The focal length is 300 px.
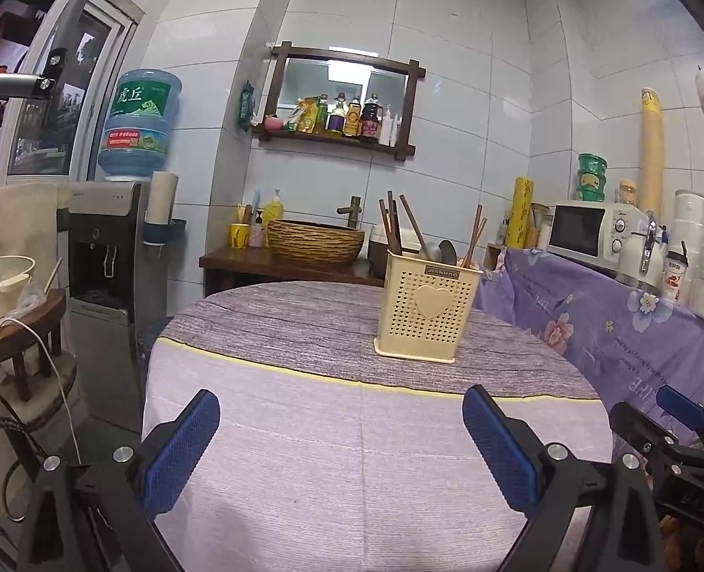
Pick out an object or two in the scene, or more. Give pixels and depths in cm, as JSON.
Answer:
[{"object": "utensil holder", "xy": [426, 307], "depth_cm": 43.2}, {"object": "round table", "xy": [341, 514], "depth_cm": 17.1}]

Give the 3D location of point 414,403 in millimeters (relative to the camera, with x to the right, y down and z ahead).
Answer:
(76, 139, 334)

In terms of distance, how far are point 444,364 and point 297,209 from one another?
114.2cm

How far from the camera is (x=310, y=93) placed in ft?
4.198

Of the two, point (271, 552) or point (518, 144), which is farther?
point (518, 144)

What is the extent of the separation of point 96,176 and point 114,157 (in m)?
0.183

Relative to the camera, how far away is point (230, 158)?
42.94 inches

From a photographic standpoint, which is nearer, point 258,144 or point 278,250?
point 278,250

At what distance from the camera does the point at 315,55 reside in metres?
1.171

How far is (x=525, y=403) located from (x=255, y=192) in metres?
1.362

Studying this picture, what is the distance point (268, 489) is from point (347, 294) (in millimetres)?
584

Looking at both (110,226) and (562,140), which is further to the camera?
(562,140)

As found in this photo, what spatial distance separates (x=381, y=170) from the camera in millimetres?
1385

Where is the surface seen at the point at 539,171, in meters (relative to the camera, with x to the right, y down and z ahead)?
(1.011, -0.632, 1.317)

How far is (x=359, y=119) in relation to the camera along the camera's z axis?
4.051 feet

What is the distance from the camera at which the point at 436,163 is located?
4.567ft

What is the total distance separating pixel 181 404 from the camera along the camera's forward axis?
0.251 m

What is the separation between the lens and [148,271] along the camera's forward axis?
861mm
